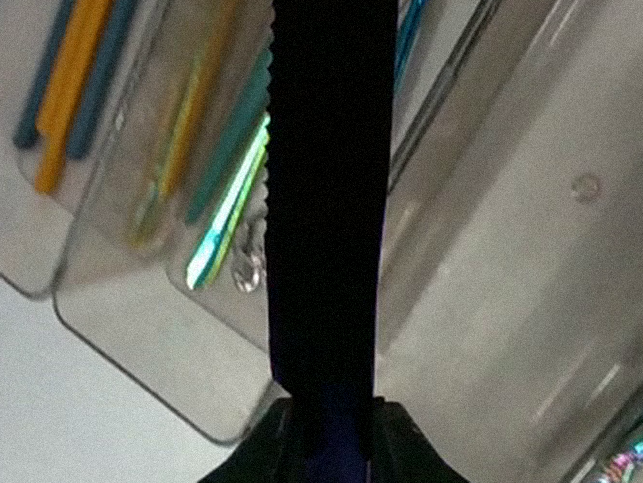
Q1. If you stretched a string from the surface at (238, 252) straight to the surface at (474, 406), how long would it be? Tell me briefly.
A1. Roughly 10.0 cm in a straight line.

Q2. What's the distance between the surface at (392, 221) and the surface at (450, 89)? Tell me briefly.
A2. 4.6 cm

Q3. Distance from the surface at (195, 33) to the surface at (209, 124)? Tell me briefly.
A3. roughly 3.1 cm

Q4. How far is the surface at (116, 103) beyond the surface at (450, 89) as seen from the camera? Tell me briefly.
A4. That's about 5.0 cm.

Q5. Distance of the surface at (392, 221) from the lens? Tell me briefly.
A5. Around 25.5 cm.

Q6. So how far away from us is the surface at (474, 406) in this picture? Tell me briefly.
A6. Roughly 25.1 cm from the viewpoint.

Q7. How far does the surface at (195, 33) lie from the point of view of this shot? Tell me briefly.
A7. 27.5 cm from the camera.

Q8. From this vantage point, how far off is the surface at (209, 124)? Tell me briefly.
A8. About 27.9 cm from the camera.

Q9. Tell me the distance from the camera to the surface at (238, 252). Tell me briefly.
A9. It's roughly 28.0 cm from the lens.

